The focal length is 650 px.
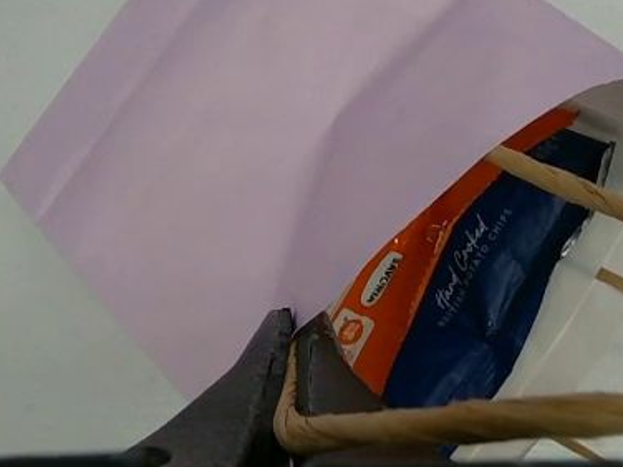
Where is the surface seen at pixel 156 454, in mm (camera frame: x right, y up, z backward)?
(-17, -24, -72)

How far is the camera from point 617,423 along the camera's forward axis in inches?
2.94

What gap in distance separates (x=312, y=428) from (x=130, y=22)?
0.966ft

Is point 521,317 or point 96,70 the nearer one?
point 521,317

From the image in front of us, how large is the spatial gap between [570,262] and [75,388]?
0.24 metres

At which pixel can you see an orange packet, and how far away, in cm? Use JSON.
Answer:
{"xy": [413, 275], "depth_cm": 21.6}

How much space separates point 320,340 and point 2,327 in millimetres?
269

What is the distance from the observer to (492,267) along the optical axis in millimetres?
216

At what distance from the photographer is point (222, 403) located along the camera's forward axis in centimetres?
9.3

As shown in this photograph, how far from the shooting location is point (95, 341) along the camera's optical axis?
33.0cm

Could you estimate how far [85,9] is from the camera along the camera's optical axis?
343mm

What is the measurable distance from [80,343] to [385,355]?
18.4 cm

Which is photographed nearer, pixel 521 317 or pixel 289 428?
pixel 289 428

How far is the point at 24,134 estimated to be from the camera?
1.122 ft

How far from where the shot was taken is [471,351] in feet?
0.72

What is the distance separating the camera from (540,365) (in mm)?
223

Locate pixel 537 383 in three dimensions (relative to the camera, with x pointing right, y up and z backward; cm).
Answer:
(7.9, -5.3, -22.5)

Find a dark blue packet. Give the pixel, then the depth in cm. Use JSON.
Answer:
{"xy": [492, 297], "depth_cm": 21.7}
